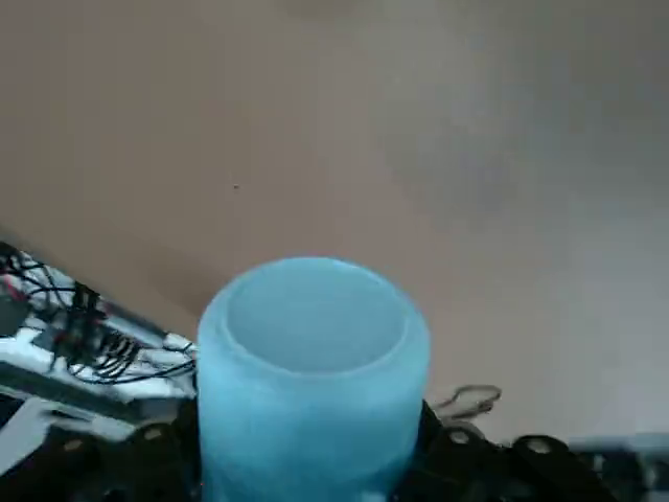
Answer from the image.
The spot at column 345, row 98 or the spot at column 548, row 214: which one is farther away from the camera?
the spot at column 548, row 214

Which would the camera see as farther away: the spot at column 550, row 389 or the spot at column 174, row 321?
the spot at column 550, row 389

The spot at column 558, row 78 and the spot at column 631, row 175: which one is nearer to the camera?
the spot at column 558, row 78

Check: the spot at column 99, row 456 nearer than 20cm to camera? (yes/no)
yes

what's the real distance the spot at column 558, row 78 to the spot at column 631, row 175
about 11.8cm

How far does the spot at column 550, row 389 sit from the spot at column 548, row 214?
about 49.2cm

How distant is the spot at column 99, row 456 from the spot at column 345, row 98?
about 24.6cm

